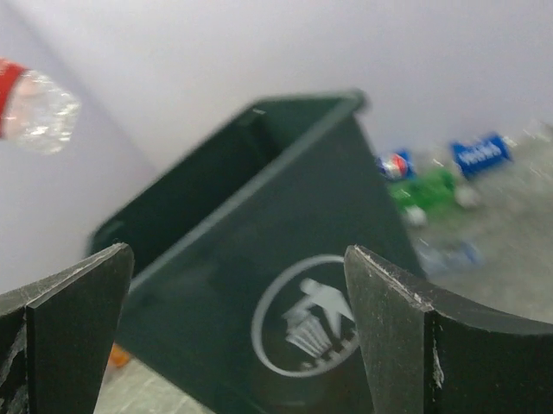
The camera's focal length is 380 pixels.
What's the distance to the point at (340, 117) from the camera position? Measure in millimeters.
~311 millimeters
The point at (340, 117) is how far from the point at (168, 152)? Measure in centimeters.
~86.6 centimeters
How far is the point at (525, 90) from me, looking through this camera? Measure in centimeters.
~66.5 centimeters
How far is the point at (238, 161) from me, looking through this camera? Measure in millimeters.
~552 millimeters
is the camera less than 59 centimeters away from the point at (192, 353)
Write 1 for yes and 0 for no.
1
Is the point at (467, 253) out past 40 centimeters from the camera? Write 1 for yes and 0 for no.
1
